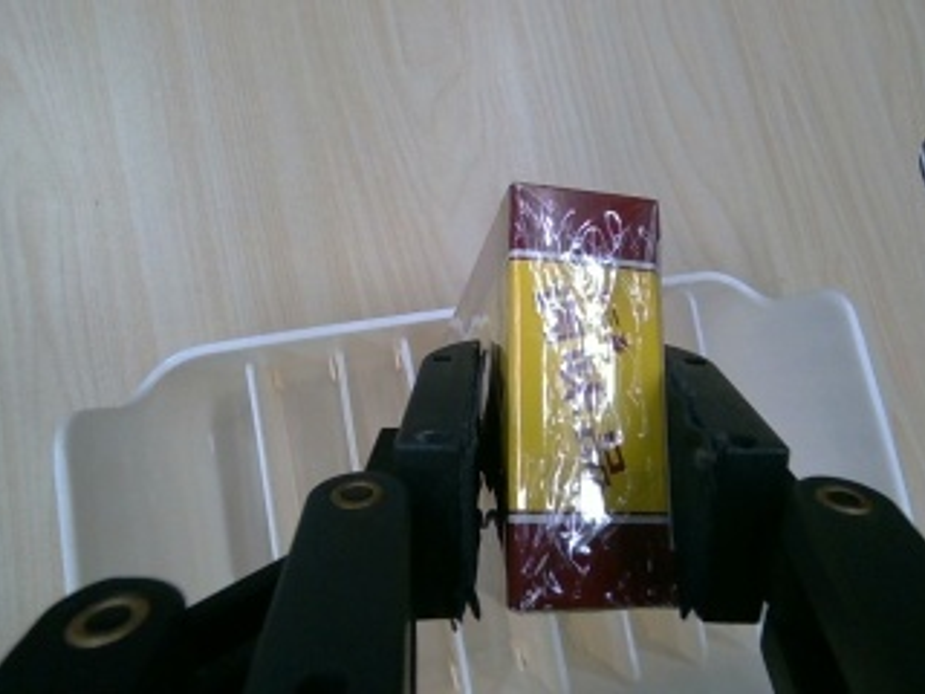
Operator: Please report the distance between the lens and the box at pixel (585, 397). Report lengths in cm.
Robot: 8.7 cm
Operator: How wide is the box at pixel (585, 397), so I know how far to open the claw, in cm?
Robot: 2.3 cm
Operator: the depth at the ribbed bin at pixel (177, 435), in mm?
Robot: 242 mm
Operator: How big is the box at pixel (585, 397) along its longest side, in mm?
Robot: 58 mm
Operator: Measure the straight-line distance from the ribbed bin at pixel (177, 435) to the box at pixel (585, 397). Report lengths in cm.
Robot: 20.8 cm
